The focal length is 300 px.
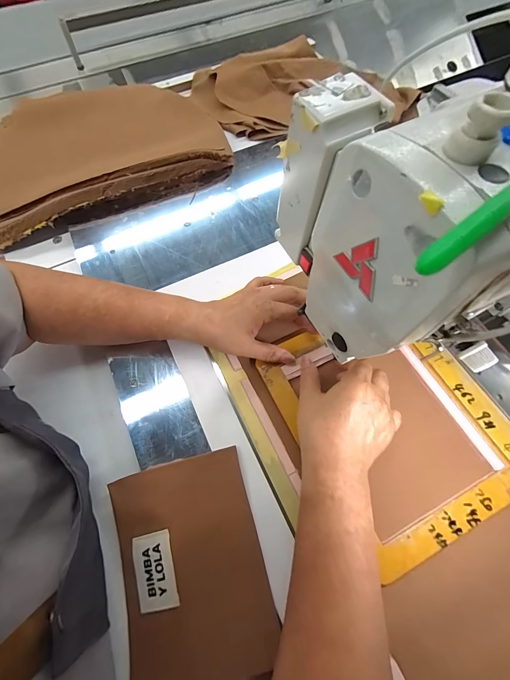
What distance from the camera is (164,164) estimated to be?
17.73 inches

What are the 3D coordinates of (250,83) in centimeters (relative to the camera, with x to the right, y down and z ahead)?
(-1.2, -54.4, 60.0)

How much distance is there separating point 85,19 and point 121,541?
1042 millimetres

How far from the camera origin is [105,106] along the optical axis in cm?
49.0

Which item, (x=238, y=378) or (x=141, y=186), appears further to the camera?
(x=141, y=186)

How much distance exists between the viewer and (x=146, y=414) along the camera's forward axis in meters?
0.341

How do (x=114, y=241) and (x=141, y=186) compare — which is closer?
(x=141, y=186)

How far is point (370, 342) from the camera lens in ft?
0.713

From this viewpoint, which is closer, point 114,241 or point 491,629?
point 491,629

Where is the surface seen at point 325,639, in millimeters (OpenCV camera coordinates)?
(43, 191, 213)

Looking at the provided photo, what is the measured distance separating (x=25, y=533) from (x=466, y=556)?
1.246 feet

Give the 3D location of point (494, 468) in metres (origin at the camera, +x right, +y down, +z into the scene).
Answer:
(0.237, 0.127, 0.334)

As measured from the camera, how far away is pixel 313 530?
242 mm

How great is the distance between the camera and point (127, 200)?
1.522 feet

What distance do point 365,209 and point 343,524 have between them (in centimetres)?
21.8

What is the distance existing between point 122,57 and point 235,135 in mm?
538

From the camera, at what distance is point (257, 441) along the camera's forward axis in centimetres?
34.1

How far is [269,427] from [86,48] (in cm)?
99.7

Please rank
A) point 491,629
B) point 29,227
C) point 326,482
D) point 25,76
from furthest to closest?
point 25,76 → point 29,227 → point 491,629 → point 326,482

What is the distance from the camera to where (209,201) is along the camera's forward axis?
0.520 metres

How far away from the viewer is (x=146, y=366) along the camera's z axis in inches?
14.19

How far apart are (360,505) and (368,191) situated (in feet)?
0.738

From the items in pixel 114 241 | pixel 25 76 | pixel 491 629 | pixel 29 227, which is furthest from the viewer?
pixel 25 76
